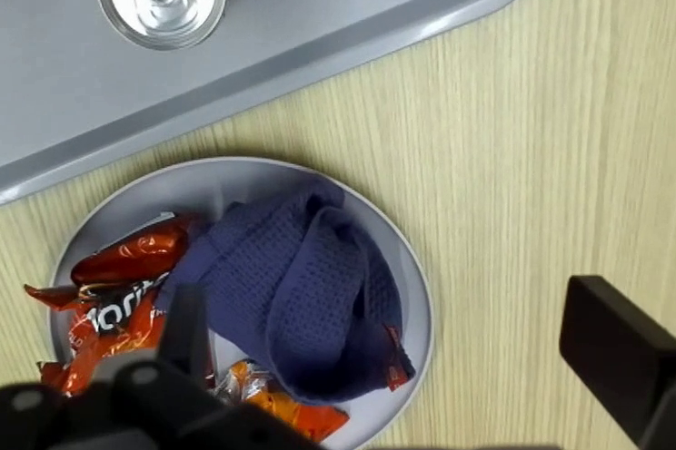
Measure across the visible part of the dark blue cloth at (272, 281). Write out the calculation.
Physical size ≈ 12.3 cm
Edges: (245, 204), (315, 403)
Size in the image = sqrt((315 - 245)^2 + (403 - 204)^2) = 211 px
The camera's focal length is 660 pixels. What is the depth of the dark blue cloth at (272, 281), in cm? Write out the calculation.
Distance from the camera = focal length * physical size / size in the image = 660 * 12.3 / 211 = 38.5 cm
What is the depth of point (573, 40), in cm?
38.0
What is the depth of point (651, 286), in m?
0.45
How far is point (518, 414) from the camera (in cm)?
50.1
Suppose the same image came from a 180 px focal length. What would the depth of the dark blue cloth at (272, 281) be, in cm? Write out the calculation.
Distance from the camera = focal length * physical size / size in the image = 180 * 12.3 / 211 = 10.5 cm
